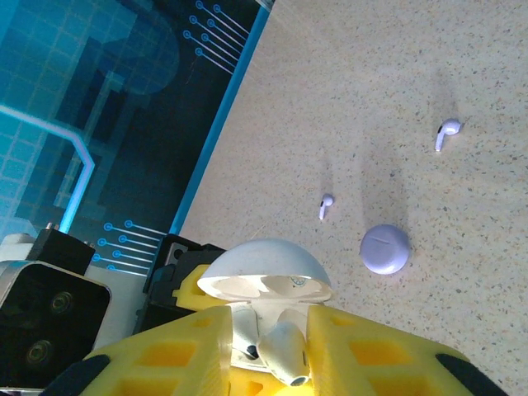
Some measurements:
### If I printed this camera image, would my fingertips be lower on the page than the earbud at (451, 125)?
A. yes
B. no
A. yes

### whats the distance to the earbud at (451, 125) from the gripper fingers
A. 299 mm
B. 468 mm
A. 299 mm

